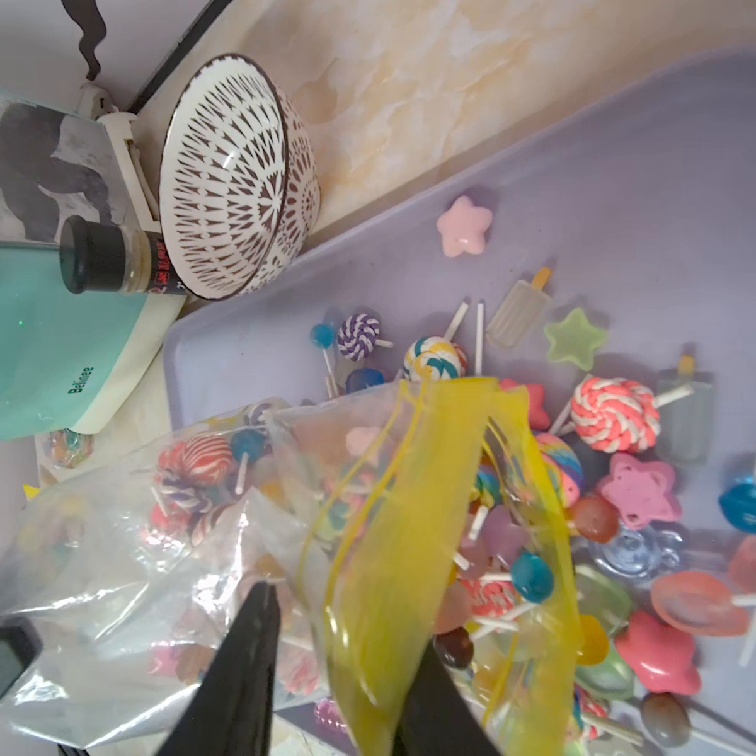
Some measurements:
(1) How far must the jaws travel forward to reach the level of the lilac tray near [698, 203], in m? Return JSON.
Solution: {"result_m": 0.091}
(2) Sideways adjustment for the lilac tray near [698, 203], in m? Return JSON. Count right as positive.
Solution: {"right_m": 0.126}
